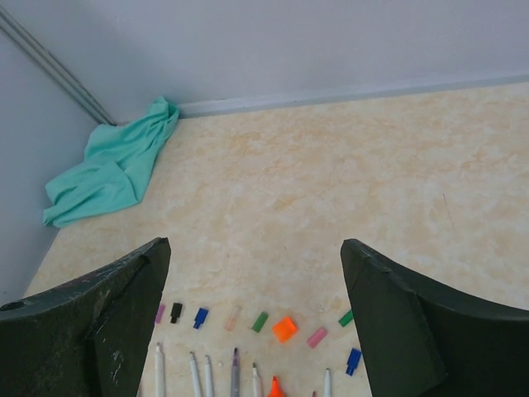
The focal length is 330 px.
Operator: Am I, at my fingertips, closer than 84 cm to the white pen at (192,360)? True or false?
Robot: true
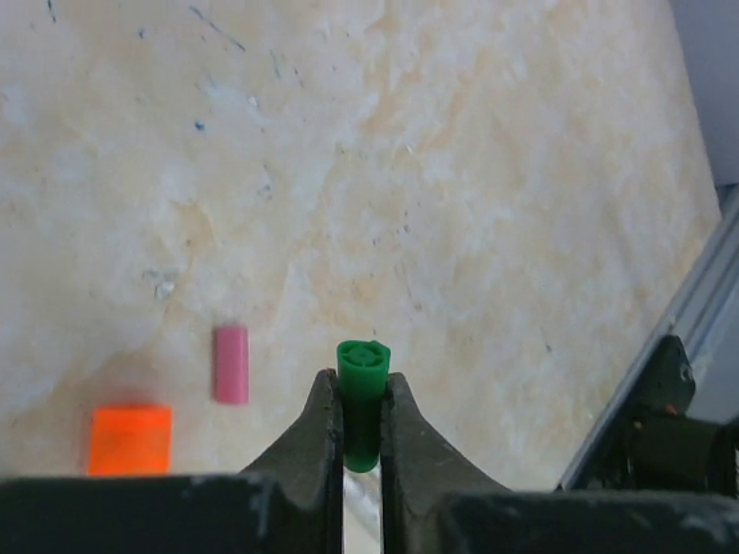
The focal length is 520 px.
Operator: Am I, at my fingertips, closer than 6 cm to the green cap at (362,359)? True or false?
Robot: true
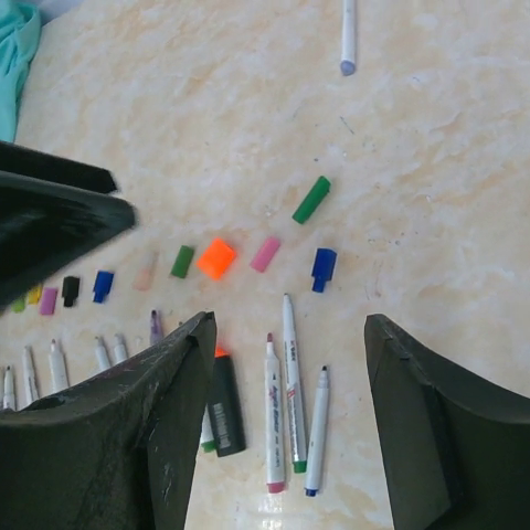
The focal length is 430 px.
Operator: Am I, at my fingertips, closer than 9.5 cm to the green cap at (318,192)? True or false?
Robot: false
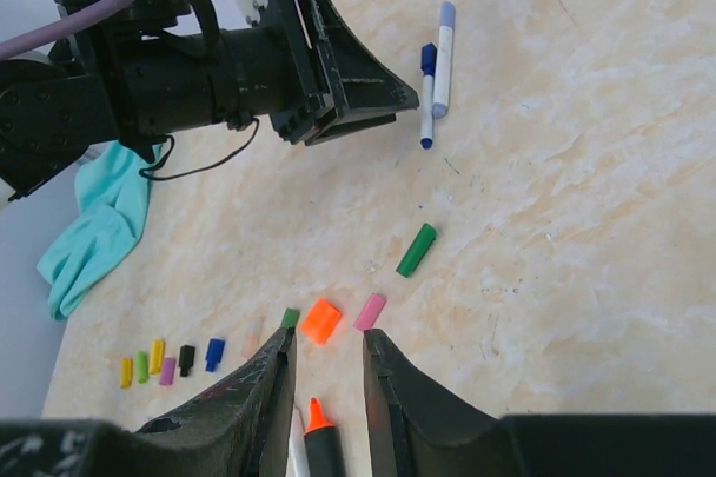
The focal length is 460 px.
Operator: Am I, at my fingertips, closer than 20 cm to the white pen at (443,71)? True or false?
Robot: false
